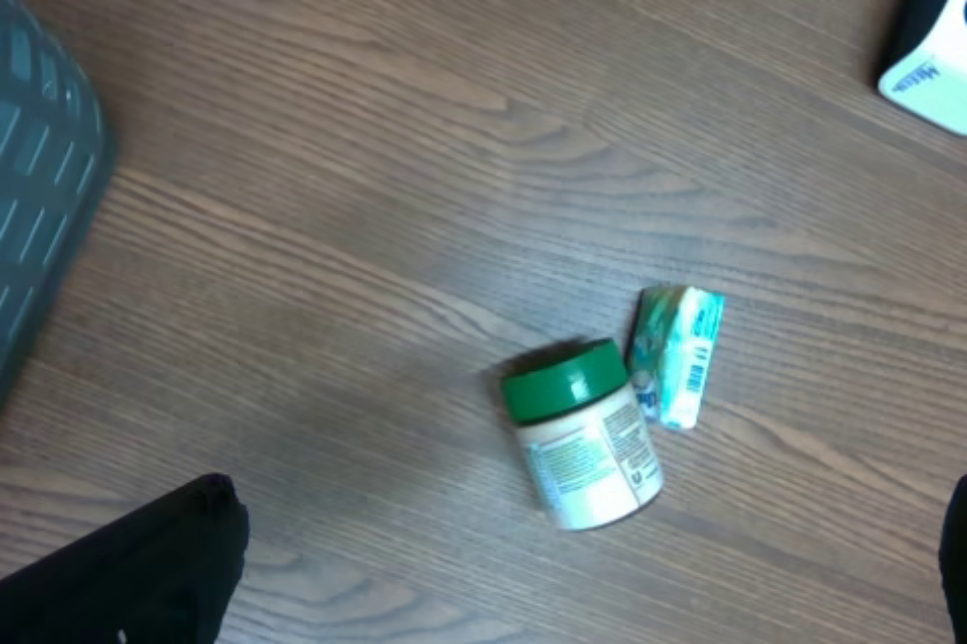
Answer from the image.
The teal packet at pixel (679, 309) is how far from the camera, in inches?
about 14.0 inches
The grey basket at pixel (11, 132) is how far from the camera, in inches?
about 9.9 inches
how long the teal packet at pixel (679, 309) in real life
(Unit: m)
about 0.073 metres
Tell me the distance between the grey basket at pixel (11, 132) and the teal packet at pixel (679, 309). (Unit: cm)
about 30.5 centimetres
